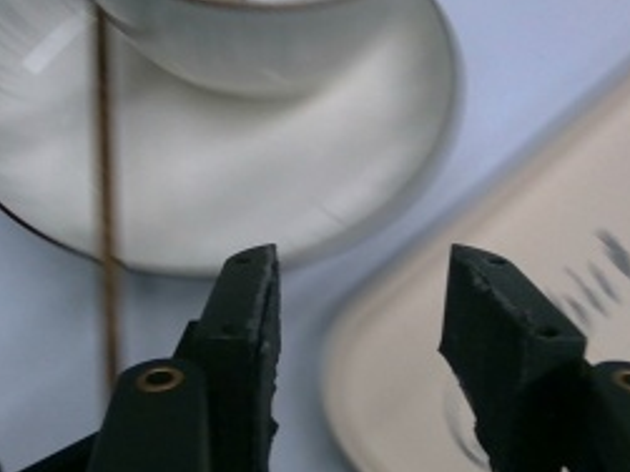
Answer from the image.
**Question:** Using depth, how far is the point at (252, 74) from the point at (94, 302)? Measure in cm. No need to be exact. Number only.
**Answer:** 9

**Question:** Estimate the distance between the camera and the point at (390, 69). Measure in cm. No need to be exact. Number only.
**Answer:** 22

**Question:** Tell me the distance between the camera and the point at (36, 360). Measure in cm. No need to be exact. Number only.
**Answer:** 17

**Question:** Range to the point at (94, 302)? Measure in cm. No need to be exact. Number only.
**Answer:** 18

